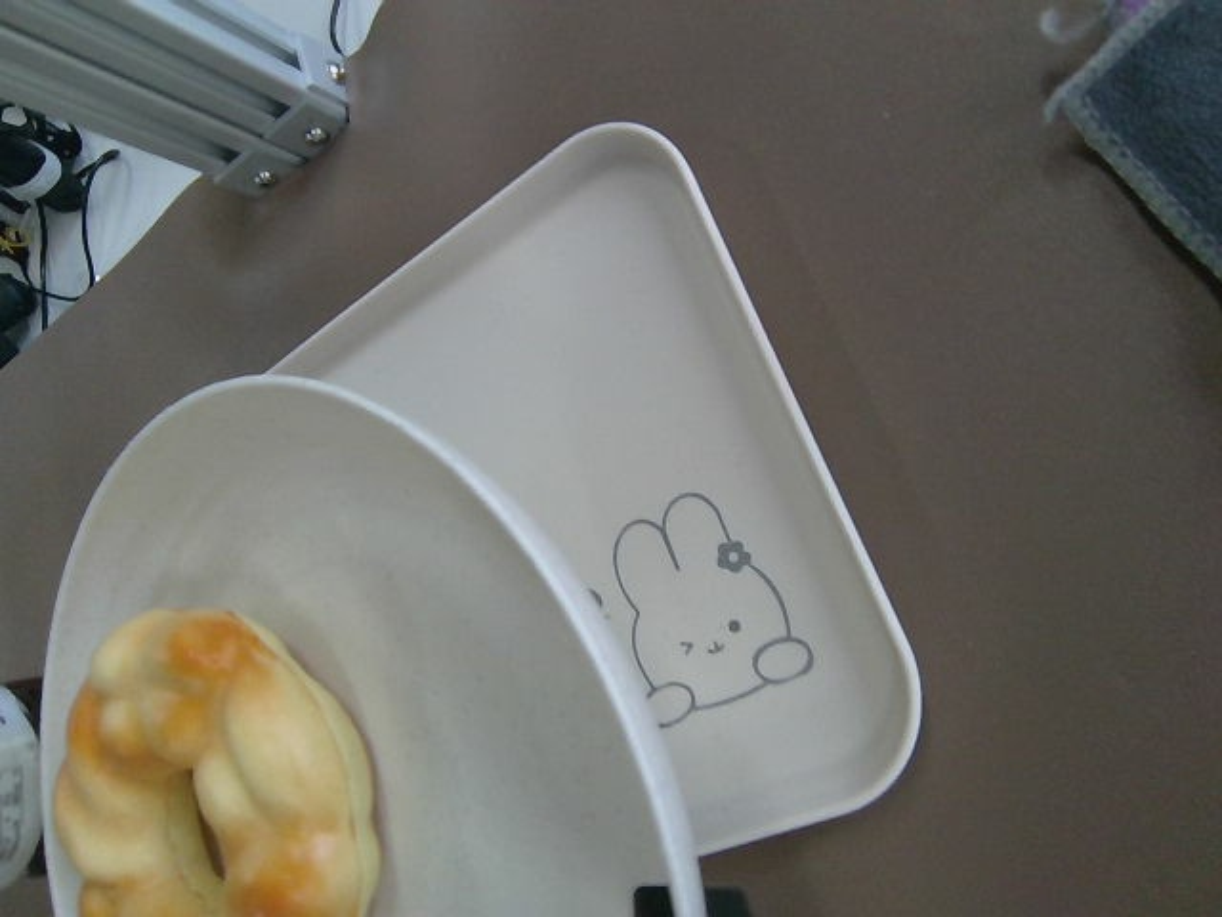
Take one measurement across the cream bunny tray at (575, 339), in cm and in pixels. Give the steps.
Real size ≈ 23.2 cm
Edges: (452, 232), (886, 785)
Size in pixels = √((886 − 452)² + (785 − 232)²) = 703 px
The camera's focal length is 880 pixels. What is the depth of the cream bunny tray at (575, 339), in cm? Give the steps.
Distance = focal length × real size / size in pixels = 880 × 23.2 / 703 = 29.0 cm
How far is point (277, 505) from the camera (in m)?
0.201
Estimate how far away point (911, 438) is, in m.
0.245
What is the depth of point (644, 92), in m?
0.294
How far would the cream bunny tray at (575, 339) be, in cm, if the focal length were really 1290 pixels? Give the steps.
Distance = focal length × real size / size in pixels = 1290 × 23.2 / 703 = 42.6 cm
